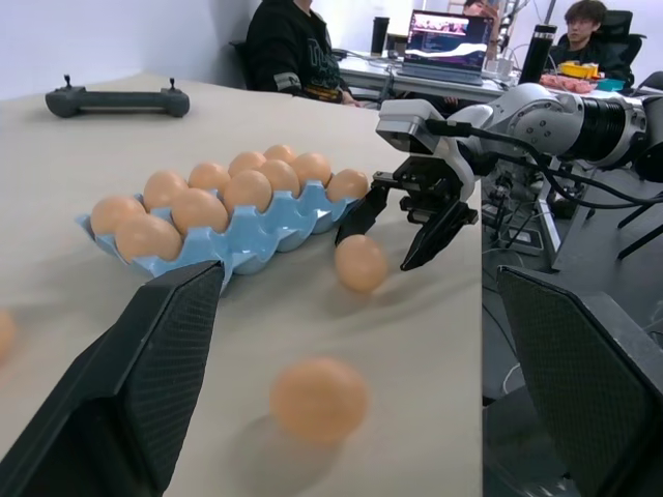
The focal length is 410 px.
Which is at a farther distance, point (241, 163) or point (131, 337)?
point (241, 163)

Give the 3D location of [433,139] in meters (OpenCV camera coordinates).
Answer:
(0.087, -0.094, 0.336)

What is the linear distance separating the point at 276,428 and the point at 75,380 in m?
0.159

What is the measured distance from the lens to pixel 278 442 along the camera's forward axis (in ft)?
0.641

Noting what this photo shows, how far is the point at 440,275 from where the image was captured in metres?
0.338

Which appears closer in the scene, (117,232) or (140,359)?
(140,359)

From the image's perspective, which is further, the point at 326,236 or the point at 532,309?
the point at 326,236

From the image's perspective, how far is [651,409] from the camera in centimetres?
5.7

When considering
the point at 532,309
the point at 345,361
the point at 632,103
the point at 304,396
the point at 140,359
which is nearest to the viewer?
the point at 140,359

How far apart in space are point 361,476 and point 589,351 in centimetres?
14.6

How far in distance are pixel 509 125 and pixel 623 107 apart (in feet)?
0.311

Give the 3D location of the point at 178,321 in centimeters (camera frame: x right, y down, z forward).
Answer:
(-2.7, 1.3, 7.4)

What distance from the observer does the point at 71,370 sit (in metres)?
0.061

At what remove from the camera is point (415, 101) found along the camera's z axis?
0.332 m

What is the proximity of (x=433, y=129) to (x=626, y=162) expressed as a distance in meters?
0.183

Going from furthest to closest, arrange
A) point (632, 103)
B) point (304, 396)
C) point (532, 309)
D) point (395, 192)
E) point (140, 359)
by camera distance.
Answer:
point (395, 192) > point (632, 103) > point (304, 396) > point (532, 309) > point (140, 359)

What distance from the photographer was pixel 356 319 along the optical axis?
0.926ft

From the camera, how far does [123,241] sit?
276 millimetres

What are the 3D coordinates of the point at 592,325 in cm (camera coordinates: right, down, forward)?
(4.5, 1.3, 6.9)

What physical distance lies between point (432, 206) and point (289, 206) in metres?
0.127

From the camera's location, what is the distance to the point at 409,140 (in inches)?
13.09

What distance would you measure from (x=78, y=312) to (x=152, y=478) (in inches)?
9.80

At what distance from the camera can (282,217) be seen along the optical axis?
1.122ft
